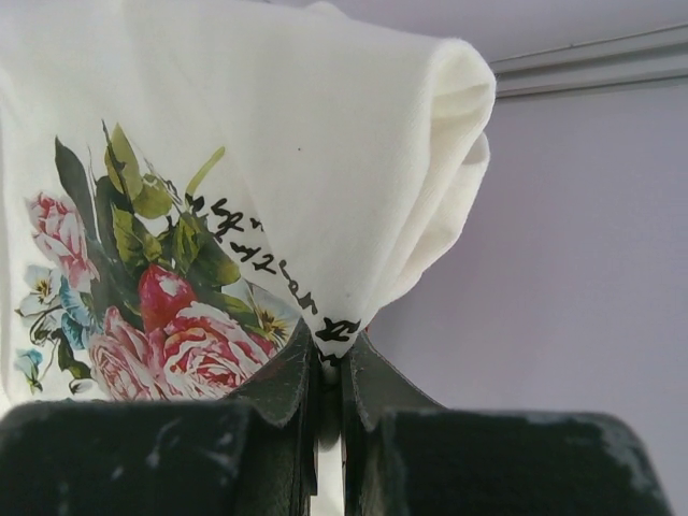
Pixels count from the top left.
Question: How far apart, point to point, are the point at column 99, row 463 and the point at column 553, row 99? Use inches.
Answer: approximately 16.7 in

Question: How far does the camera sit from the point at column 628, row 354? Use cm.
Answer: approximately 31.5 cm

